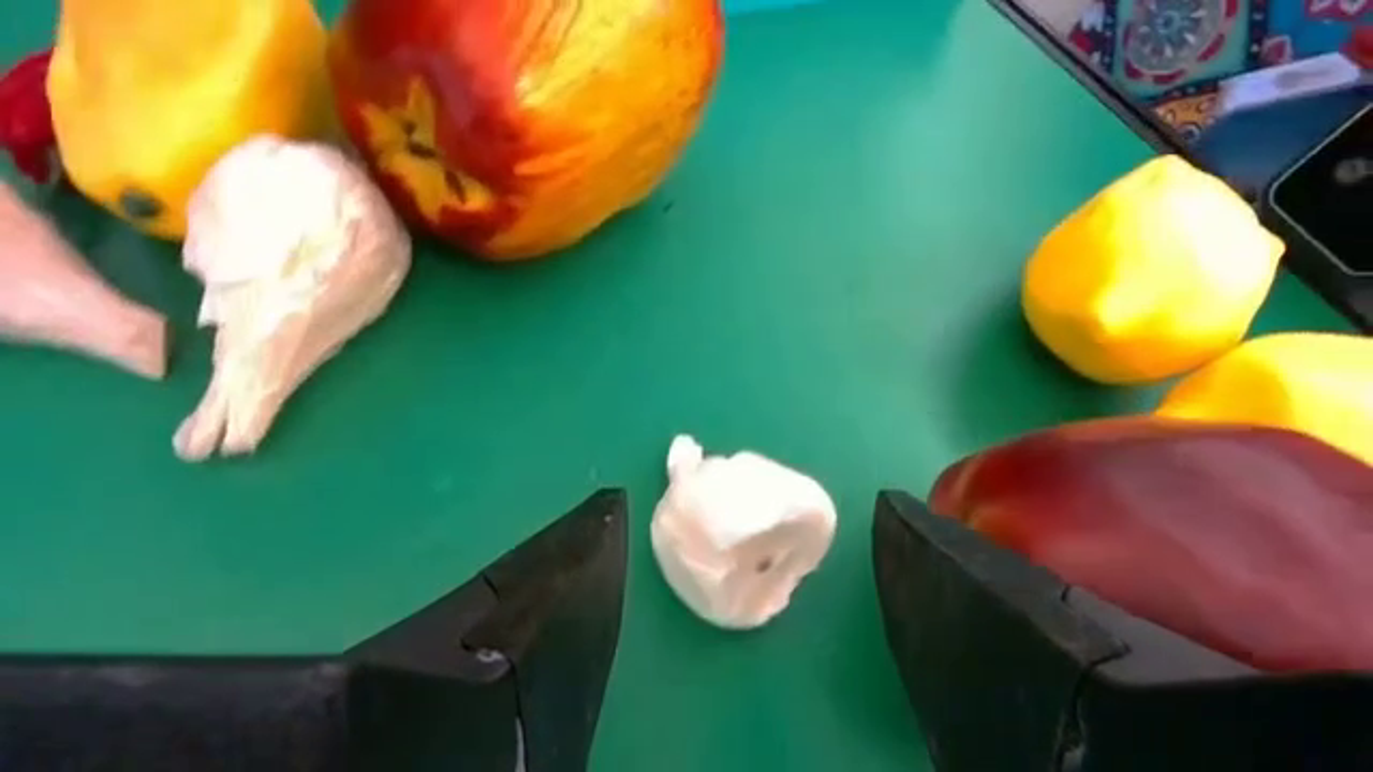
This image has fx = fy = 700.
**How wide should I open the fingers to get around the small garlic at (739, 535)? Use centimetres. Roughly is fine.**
3 centimetres

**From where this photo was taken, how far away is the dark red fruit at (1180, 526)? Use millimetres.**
98 millimetres

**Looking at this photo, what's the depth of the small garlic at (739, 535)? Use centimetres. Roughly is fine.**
12 centimetres

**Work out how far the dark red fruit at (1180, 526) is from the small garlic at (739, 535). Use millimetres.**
65 millimetres

